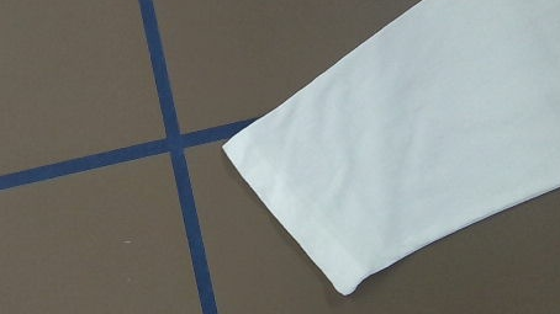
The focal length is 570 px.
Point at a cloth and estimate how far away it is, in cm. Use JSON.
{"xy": [470, 110], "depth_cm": 39.2}
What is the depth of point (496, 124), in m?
0.390
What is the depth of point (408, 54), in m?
0.399
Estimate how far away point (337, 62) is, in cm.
40.1
